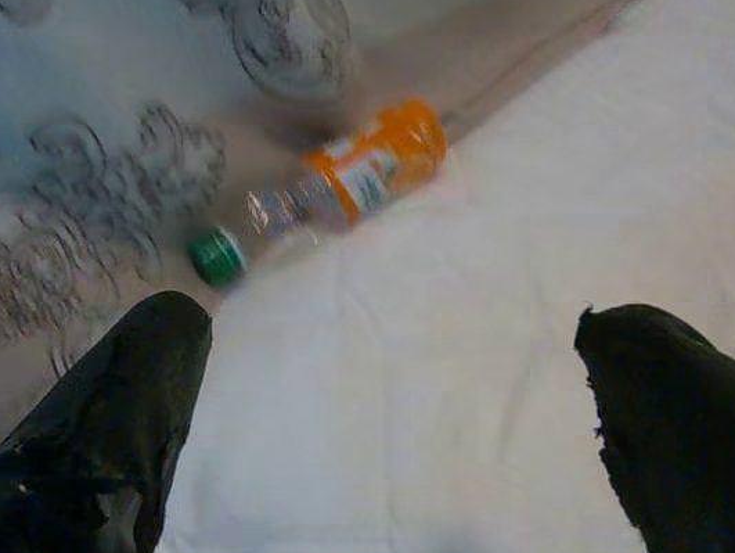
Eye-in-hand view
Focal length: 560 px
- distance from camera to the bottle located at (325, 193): 34.7 centimetres.
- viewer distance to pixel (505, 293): 32.0 centimetres.
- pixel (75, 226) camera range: 26.5 centimetres.
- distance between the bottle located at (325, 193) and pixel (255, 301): 8.1 centimetres.
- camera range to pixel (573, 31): 51.7 centimetres.
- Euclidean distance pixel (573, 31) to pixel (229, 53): 36.2 centimetres.
